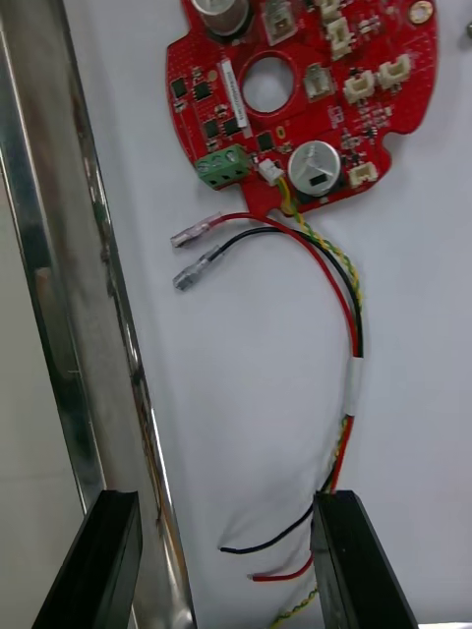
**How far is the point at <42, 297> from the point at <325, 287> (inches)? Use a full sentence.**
In the real scene, the point at <42, 297> and the point at <325, 287> are separated by 4.1 in, point to point.

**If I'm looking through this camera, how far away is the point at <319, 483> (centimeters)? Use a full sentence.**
The point at <319, 483> has a depth from the camera of 16.6 cm.

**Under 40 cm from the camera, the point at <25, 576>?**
yes

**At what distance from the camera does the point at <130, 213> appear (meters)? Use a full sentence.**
The point at <130, 213> lies at roughly 0.154 m from the camera.

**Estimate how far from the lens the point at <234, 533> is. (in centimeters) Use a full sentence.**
In camera coordinates, the point at <234, 533> has a depth of 17.5 cm.

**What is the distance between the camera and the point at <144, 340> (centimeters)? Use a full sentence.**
From the lens, the point at <144, 340> is about 16.3 cm away.

